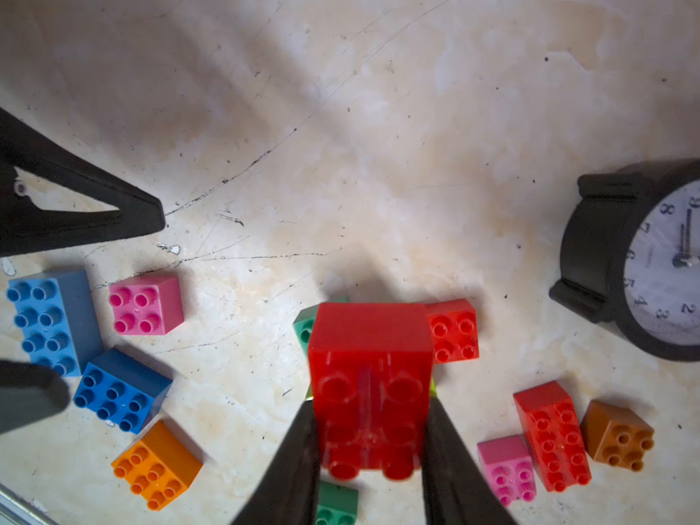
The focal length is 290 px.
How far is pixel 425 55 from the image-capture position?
0.560 ft

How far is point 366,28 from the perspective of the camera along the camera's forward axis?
0.559ft

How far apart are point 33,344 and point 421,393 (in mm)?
253

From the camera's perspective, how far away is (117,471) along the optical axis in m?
0.217

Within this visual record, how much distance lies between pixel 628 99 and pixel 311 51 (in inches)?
7.56

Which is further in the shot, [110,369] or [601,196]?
[110,369]

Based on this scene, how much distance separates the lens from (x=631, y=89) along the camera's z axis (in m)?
0.165

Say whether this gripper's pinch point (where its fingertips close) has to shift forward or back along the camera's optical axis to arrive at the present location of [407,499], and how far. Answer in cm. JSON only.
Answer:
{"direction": "back", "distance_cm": 3.3}

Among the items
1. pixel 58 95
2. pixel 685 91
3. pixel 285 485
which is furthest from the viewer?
pixel 58 95

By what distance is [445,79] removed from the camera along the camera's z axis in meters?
0.172

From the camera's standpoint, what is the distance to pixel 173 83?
18.5 centimetres

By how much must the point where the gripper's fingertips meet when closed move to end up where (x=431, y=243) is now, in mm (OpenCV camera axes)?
(48, -61, 97)

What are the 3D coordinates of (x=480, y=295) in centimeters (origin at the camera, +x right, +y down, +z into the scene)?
(9.0, 2.1, 19.6)

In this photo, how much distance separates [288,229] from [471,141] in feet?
0.416

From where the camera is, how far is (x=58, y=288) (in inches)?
7.73

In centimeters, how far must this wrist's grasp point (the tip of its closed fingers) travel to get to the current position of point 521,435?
18.5

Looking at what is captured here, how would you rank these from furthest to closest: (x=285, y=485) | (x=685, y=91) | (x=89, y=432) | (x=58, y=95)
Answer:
(x=89, y=432)
(x=58, y=95)
(x=685, y=91)
(x=285, y=485)

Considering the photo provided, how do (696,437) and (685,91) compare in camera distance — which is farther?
(696,437)

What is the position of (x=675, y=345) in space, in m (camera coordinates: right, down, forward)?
(0.181, 0.043, 0.153)

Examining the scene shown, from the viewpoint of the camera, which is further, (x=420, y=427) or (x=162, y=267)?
(x=162, y=267)

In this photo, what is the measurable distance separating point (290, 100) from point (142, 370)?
20.2cm

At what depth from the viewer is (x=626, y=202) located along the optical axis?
0.147 metres

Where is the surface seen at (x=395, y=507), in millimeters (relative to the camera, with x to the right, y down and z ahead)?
(37, 181, 234)

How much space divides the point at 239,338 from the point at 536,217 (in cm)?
21.6

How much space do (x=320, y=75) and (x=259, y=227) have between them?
96mm

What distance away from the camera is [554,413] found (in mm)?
189

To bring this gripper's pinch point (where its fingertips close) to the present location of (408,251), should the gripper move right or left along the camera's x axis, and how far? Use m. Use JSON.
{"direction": "right", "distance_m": 0.034}
